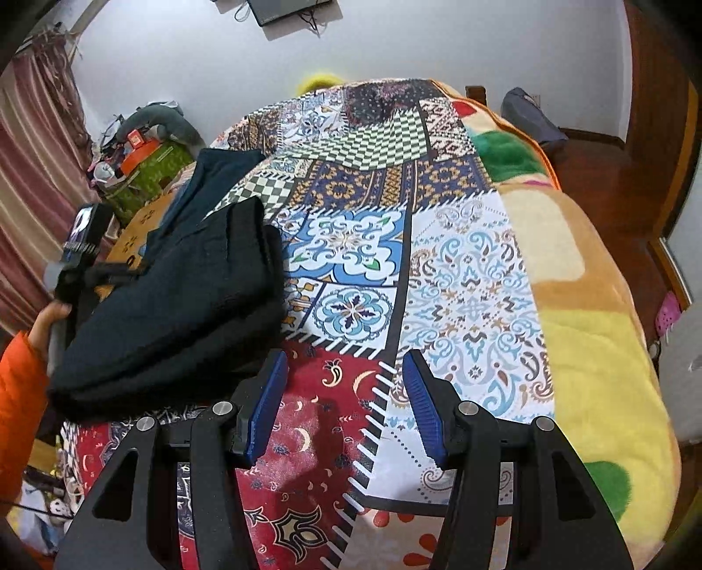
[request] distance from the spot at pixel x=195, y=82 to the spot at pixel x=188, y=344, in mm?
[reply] 1800
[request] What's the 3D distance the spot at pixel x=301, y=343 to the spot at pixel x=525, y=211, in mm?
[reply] 230
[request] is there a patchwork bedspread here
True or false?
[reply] true
